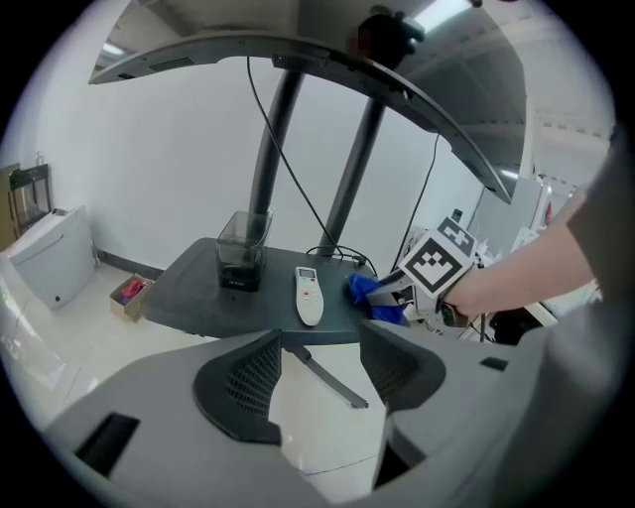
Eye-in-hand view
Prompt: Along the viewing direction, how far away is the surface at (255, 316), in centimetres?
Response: 20.6 cm

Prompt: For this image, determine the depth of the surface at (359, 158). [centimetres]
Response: 31.0 cm

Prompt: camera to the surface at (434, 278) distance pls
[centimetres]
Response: 15.2 cm

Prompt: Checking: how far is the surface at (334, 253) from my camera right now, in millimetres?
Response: 430 mm

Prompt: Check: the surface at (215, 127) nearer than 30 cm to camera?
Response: no

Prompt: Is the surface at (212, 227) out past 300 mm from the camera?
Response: yes

